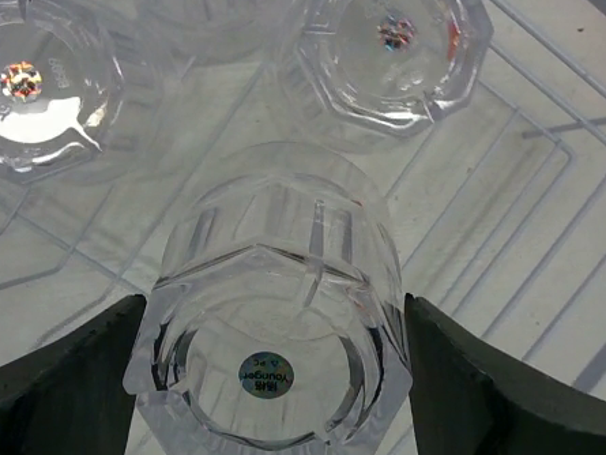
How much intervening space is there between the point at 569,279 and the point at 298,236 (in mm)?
248

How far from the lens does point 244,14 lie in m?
0.211

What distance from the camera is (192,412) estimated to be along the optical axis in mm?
135

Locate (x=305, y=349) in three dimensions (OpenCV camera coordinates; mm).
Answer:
(1, 30, 130)

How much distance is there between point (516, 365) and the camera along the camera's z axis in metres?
0.094

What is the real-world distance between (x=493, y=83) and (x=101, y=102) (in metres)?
0.210

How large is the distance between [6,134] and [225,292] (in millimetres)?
103

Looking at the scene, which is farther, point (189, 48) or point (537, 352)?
point (537, 352)

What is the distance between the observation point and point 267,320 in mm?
128

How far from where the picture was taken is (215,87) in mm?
280

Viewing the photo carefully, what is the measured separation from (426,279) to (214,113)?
15.2 centimetres

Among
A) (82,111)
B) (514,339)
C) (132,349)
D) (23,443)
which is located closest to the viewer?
(23,443)

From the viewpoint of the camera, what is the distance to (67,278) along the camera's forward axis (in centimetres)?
29.2

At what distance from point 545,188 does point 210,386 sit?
0.802 feet

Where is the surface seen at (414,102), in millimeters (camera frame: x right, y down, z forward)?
(38, -42, 183)

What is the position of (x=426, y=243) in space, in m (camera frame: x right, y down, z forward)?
(0.071, 0.009, 0.305)

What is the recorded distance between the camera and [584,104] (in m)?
0.298

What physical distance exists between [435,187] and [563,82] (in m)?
0.091

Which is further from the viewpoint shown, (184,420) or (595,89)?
(595,89)

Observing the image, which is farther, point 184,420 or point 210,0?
point 210,0

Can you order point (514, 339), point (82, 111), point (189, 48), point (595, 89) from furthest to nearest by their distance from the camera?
point (514, 339) > point (595, 89) > point (189, 48) > point (82, 111)

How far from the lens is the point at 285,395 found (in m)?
0.135

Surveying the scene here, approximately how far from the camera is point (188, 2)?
0.186 meters
